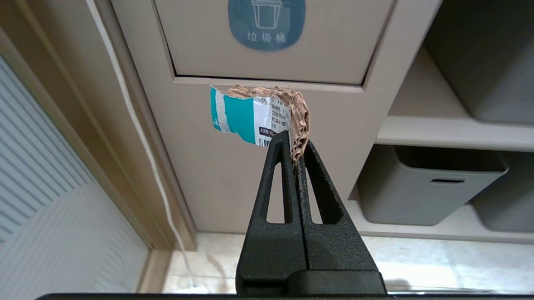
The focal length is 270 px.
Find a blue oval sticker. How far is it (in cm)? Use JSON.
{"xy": [265, 20], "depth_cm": 36.0}
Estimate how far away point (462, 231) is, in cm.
83.3
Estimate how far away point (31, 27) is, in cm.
31.2
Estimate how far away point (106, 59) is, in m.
0.358
